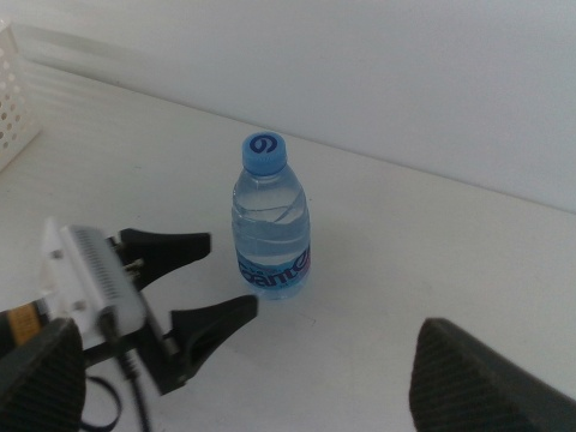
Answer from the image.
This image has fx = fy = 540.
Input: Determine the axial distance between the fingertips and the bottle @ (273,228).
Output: 27.8 cm
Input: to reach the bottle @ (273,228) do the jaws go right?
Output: Yes
